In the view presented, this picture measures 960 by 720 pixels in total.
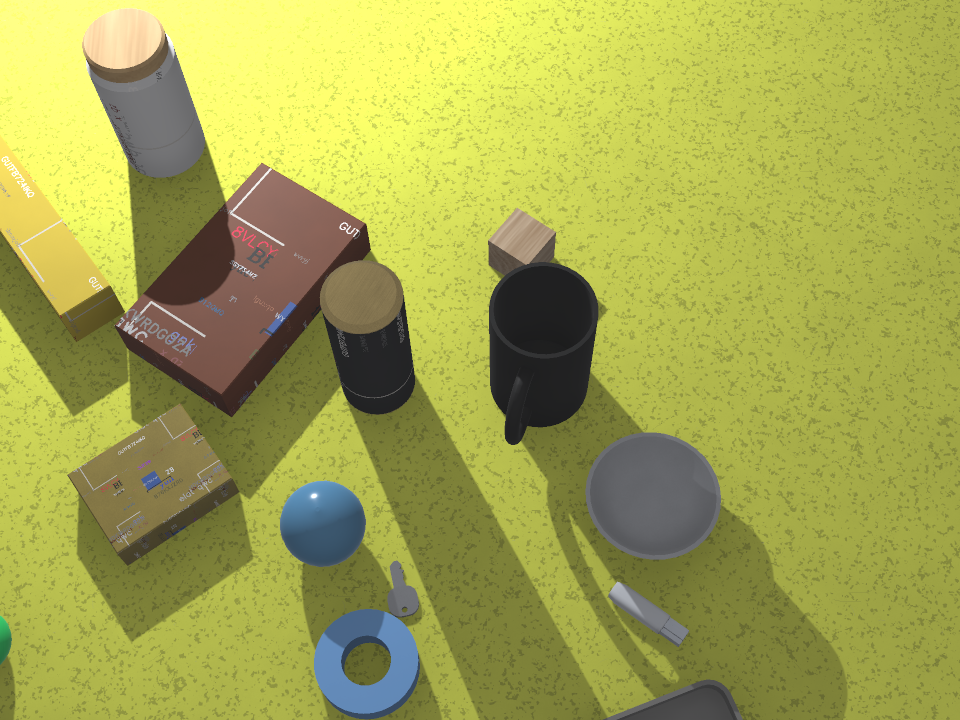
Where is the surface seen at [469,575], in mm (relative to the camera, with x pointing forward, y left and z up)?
(856, 7, -145)

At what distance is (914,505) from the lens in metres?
0.873

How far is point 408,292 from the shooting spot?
95.3 centimetres

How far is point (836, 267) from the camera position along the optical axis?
0.957 m

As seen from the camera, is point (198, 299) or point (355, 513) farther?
point (198, 299)

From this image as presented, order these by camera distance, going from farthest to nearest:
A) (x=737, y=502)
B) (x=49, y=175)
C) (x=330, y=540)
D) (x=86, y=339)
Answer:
1. (x=49, y=175)
2. (x=86, y=339)
3. (x=737, y=502)
4. (x=330, y=540)

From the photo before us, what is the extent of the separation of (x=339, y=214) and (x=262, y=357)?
123 mm

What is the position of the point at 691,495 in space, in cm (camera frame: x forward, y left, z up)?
(87.1, -14.5, -9.3)

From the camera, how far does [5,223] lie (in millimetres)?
936

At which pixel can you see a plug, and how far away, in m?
(647, 613), 0.830 m

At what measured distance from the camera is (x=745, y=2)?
3.519ft

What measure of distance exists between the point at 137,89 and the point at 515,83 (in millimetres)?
307

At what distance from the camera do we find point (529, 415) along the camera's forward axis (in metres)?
0.876

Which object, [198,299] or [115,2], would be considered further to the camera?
[115,2]

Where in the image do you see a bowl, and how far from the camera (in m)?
[653,495], 0.875 m

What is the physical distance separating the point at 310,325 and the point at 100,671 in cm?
28.3

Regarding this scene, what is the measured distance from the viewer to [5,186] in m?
0.951

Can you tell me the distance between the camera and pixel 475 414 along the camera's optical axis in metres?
0.908

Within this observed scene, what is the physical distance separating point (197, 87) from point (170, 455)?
338 millimetres
